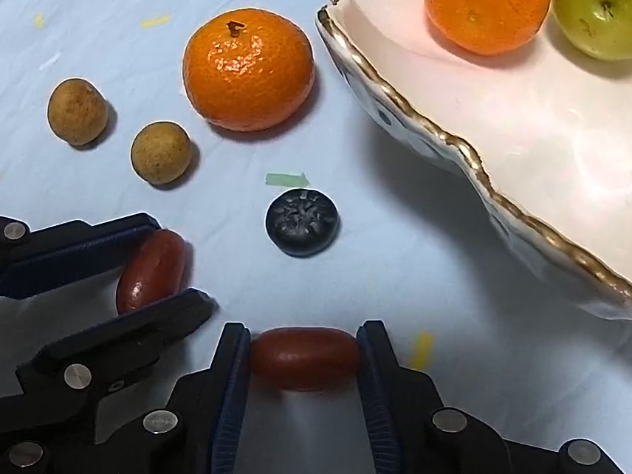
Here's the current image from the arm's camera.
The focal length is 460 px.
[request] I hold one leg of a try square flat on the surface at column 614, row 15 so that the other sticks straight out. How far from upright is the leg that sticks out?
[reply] 63 deg.
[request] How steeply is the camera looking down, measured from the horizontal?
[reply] 67 deg.
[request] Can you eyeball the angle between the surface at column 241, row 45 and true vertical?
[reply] 73 deg.
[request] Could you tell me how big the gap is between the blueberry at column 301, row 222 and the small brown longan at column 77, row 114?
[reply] 3.3 in.
